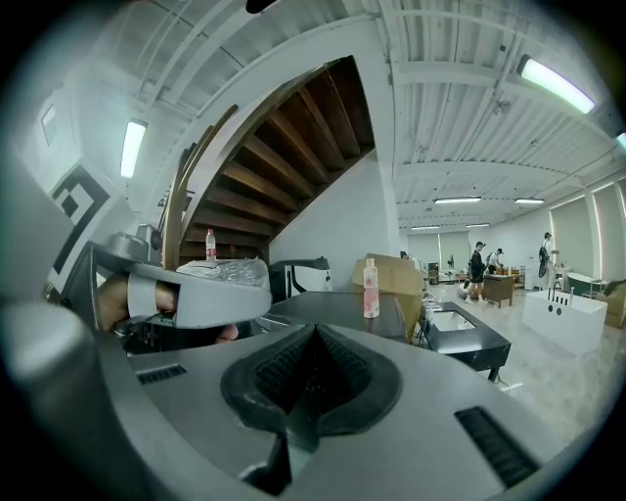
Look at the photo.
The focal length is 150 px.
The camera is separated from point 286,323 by 48.3 cm.
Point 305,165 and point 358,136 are 81.5 cm apart.
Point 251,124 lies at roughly 78.0 cm from the camera.
